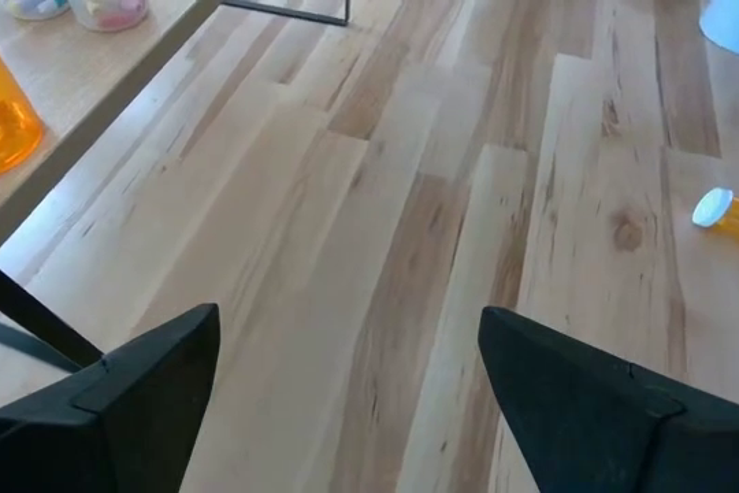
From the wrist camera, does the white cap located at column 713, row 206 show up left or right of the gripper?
right

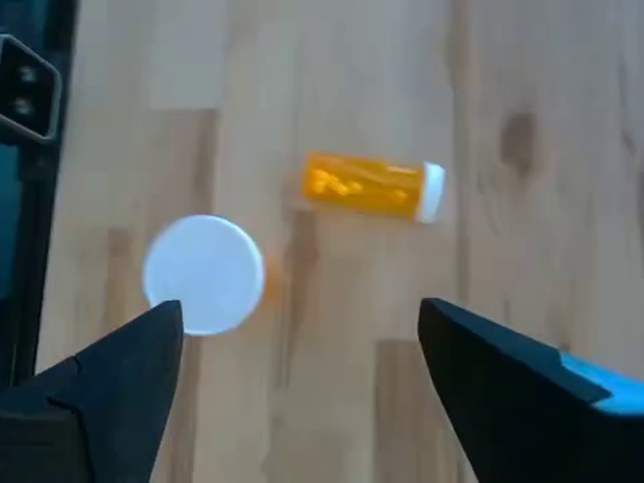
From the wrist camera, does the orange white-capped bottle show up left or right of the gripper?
right

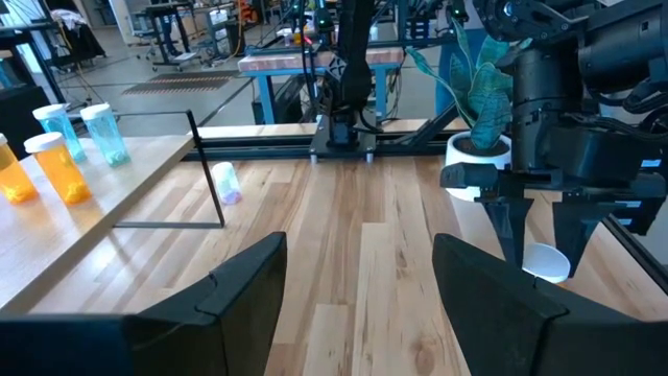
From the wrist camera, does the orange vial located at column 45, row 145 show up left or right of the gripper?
left

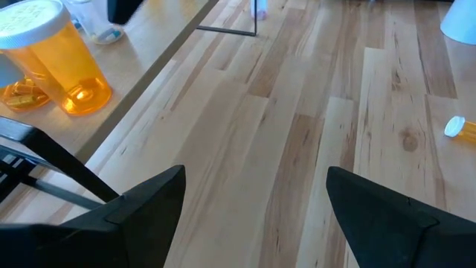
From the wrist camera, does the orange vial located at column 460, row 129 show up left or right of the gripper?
right

